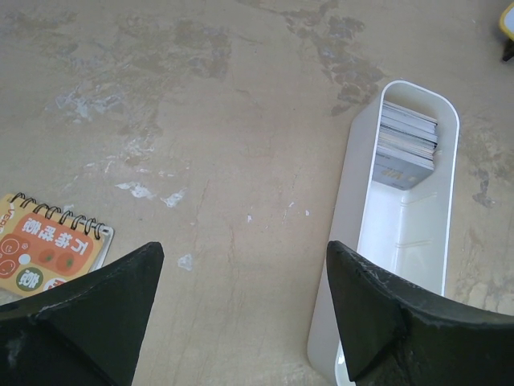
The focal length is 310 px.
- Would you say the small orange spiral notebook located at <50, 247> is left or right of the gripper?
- Left.
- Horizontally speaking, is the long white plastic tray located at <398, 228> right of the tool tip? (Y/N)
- Y.
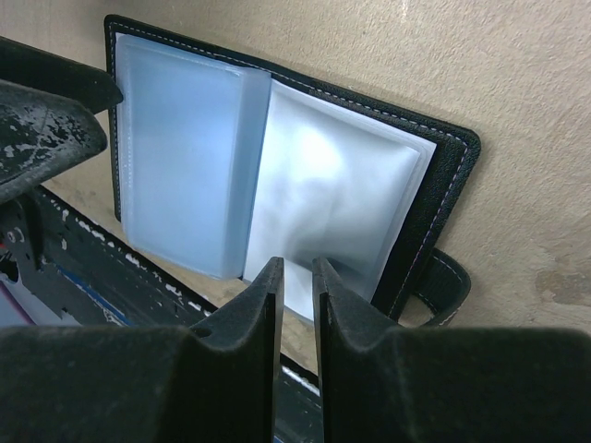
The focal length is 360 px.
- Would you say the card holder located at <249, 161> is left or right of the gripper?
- Left.
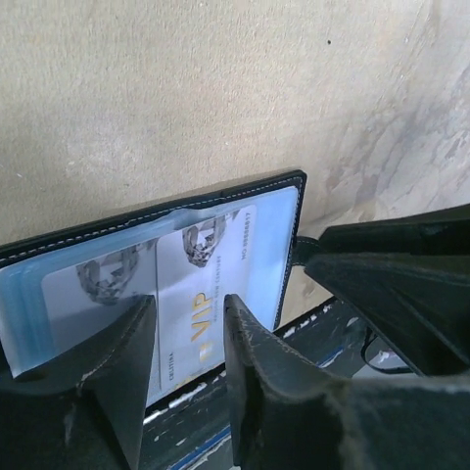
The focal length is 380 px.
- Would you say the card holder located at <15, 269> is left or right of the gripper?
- Left.
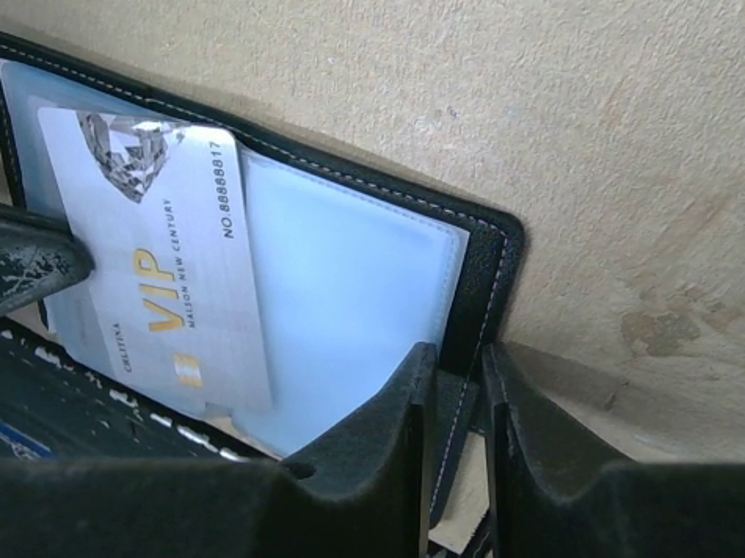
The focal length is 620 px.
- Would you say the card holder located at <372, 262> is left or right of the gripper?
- Left.
